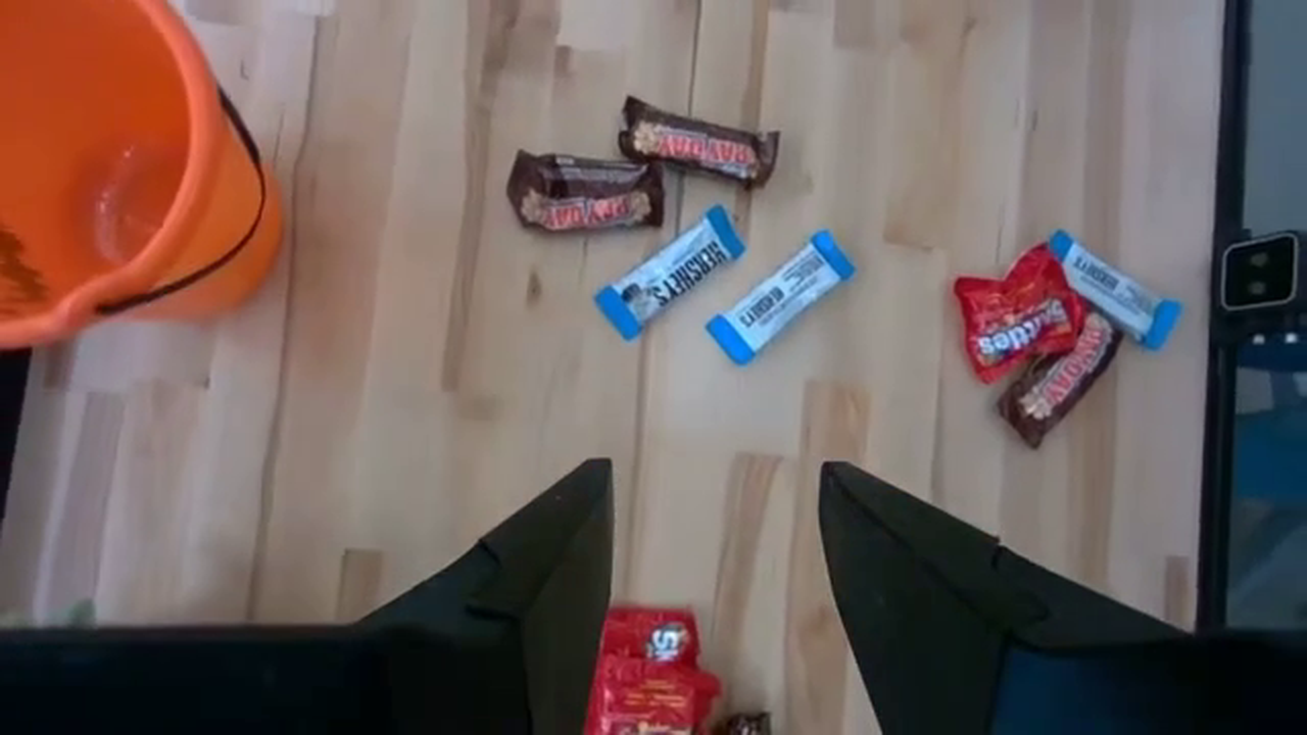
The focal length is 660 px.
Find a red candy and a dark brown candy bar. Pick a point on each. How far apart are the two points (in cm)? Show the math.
Red candy: at (1024, 309), depth: about 40.5 cm
Dark brown candy bar: at (1042, 397), depth: about 40.7 cm
Difference across the image: about 5.6 cm
Depth difference = 40.7 - 40.5 = 0.2 cm
Straight-line distance = sqrt(difference across the image^2 + depth difference^2) = sqrt(5.6^2 + 0.2^2) = 5.6 cm
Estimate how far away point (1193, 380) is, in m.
0.44
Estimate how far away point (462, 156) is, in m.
0.40
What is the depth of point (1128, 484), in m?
0.43
